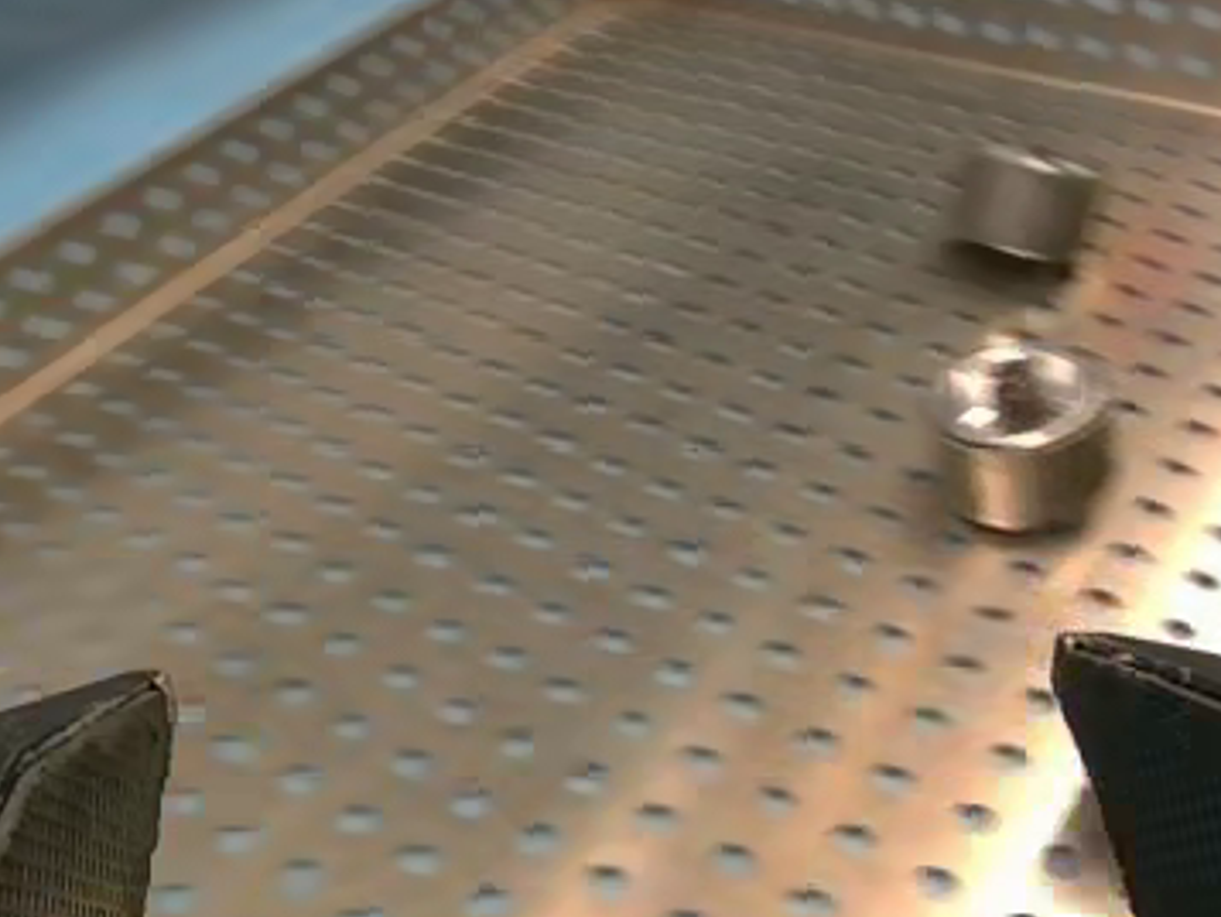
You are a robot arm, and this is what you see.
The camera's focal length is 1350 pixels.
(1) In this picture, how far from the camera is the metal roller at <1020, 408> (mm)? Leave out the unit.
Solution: 289
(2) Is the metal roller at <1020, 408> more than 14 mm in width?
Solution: yep
